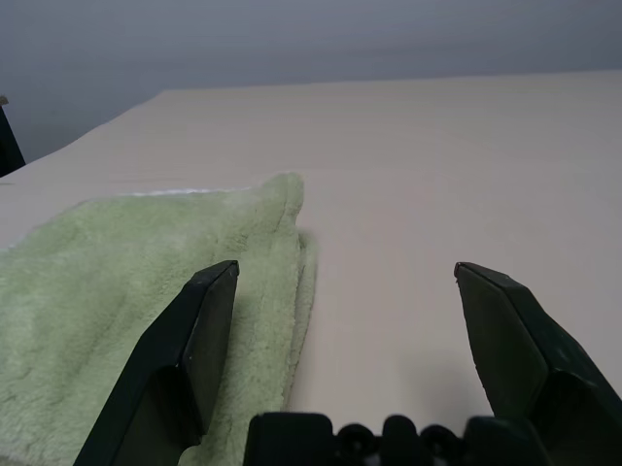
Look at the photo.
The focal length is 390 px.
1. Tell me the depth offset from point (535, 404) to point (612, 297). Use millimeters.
110
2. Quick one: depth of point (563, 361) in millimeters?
73
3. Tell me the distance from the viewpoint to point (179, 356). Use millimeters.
74
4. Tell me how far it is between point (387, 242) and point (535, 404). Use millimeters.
169
